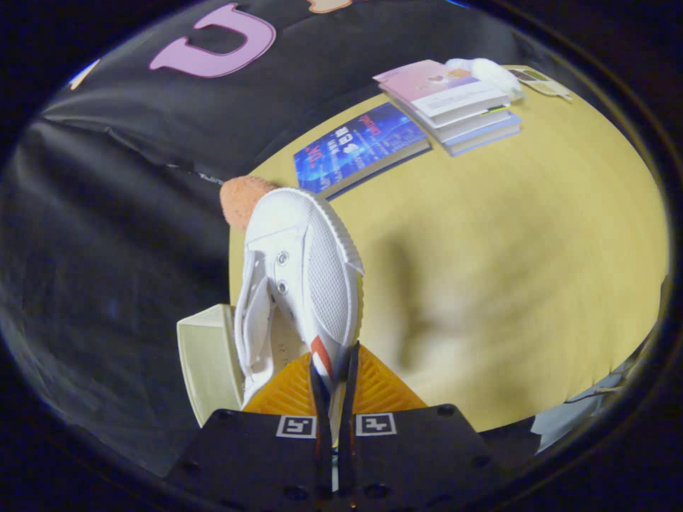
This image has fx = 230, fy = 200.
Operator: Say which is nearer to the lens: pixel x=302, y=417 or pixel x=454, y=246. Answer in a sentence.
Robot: Pixel x=302, y=417 sits closer.
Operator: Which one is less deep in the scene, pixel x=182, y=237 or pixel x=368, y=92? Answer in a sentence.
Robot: Pixel x=368, y=92 is closest.
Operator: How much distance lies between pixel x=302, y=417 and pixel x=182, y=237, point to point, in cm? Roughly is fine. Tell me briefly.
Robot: approx 76 cm
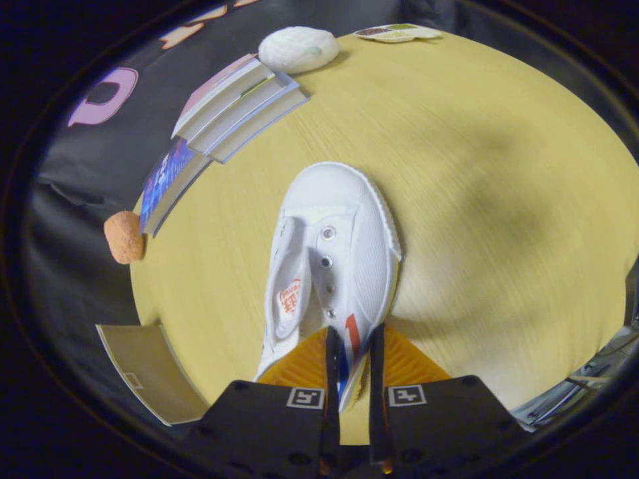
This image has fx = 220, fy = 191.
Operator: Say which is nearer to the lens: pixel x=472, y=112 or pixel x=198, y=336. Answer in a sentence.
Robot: Pixel x=472, y=112 sits closer.
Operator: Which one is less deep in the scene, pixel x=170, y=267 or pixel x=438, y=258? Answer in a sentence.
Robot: Pixel x=438, y=258 is closest.
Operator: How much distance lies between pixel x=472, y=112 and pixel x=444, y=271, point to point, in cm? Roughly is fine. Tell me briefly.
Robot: approx 20 cm
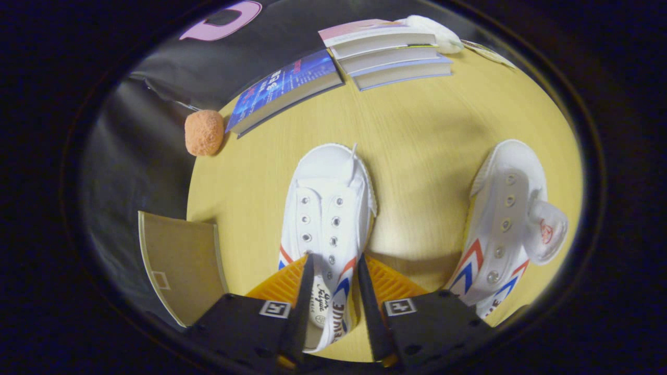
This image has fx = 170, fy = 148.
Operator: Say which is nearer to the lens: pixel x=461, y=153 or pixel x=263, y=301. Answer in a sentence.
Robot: Pixel x=263, y=301 sits closer.
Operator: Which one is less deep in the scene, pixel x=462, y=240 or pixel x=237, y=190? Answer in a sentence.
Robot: Pixel x=462, y=240 is closest.
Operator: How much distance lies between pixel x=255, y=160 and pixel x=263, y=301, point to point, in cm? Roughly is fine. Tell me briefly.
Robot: approx 27 cm
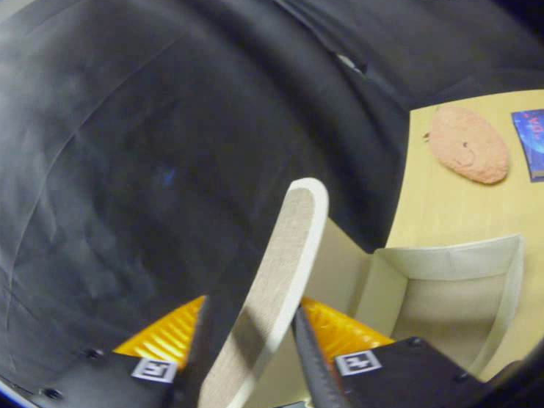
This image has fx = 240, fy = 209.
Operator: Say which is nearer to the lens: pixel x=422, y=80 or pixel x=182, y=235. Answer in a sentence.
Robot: Pixel x=182, y=235 sits closer.
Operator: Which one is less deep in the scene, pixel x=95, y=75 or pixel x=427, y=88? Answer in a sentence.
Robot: Pixel x=95, y=75 is closest.
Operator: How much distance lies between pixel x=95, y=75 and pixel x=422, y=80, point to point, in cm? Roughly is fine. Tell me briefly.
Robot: approx 82 cm
